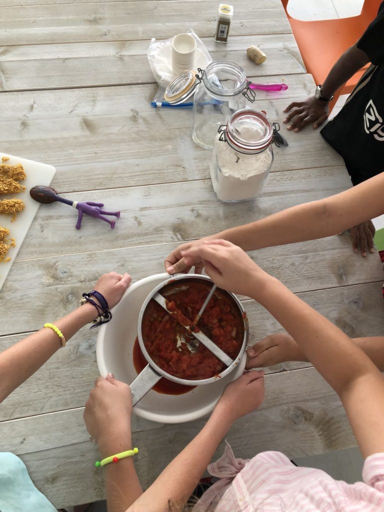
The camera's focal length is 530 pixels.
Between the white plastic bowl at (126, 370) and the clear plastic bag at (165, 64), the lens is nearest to the white plastic bowl.
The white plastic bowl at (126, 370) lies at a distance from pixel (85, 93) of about 0.69 m.
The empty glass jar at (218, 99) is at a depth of 1.21 m.
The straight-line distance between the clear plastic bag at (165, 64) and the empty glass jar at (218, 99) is 0.22 m.
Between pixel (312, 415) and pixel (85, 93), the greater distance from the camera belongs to pixel (85, 93).
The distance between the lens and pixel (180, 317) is 1.05 m.
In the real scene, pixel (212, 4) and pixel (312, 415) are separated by 1.10 m, point to point.
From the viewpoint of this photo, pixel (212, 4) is 1.44 m away.
